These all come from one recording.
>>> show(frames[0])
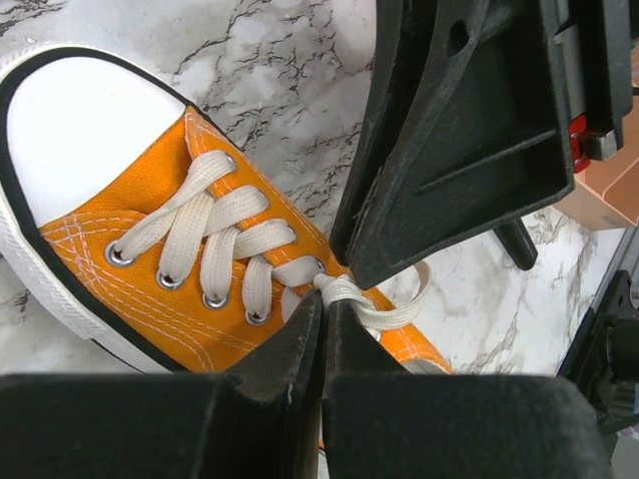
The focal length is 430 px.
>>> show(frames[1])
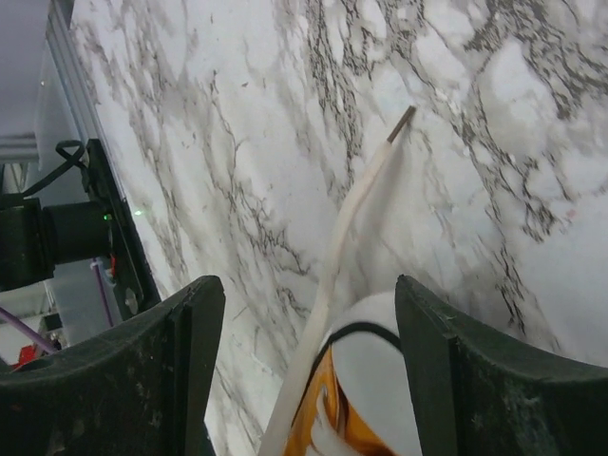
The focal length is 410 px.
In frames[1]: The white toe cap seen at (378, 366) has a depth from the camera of 17 centimeters.
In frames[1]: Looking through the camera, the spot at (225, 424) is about 36 centimeters away.
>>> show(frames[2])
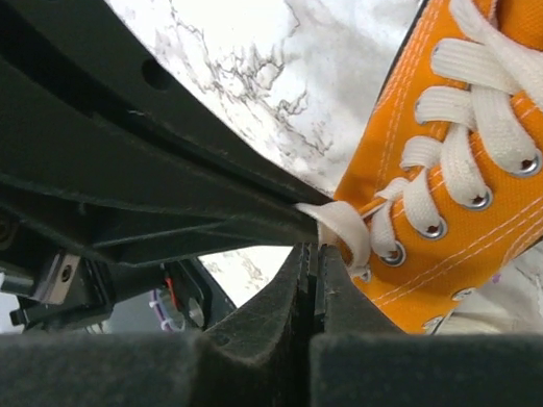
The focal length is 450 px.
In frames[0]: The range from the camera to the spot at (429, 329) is 28 centimeters.
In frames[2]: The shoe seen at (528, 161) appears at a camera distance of 11 centimeters.
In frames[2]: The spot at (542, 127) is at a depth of 10 centimeters.
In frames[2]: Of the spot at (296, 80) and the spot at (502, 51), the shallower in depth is the spot at (502, 51).
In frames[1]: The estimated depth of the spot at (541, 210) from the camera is 14 centimeters.
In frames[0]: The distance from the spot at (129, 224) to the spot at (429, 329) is 20 centimeters.
